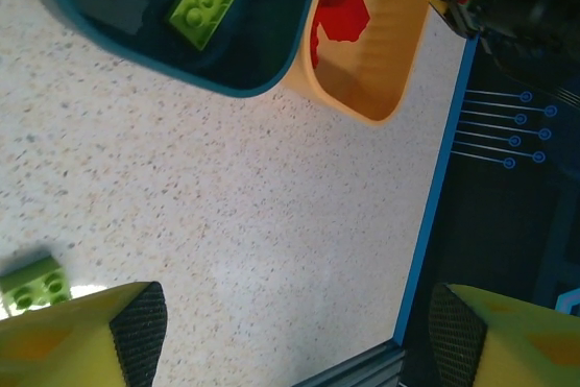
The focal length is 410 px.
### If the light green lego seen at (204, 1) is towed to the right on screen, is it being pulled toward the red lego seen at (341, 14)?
yes

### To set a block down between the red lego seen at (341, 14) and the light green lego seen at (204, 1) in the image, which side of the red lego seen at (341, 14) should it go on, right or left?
left

